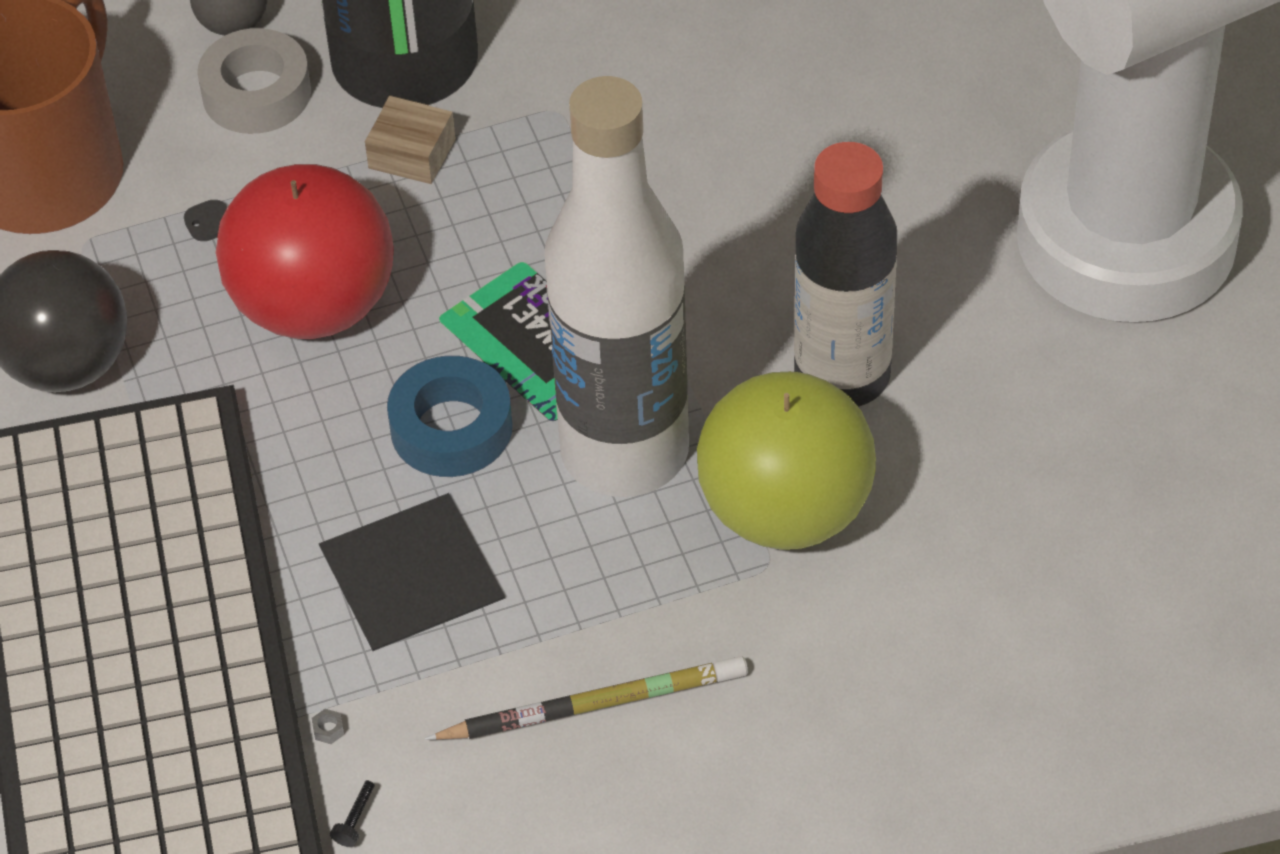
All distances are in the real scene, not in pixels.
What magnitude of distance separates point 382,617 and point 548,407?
139 millimetres

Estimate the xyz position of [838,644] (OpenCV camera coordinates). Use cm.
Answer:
(8.8, 9.6, 146.2)

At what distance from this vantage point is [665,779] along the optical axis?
1.42 metres

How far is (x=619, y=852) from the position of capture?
4.595 ft

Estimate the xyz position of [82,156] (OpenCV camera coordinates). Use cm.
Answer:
(-27.0, -13.1, 159.8)

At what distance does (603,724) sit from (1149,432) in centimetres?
29.6

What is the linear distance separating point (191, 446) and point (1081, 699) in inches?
16.58

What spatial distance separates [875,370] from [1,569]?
0.41 m

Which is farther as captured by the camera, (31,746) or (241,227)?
(241,227)

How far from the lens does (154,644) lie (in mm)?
1454

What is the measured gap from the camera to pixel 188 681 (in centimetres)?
143.9

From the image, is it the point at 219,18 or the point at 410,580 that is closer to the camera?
the point at 410,580

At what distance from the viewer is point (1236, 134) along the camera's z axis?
1.64 meters

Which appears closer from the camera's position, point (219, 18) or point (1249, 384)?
point (1249, 384)

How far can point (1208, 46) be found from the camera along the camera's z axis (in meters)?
1.46

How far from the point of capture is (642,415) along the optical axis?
1.47 m

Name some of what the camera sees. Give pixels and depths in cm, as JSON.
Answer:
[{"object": "pen", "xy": [595, 699], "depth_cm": 143.8}]

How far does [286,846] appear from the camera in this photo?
1391 mm
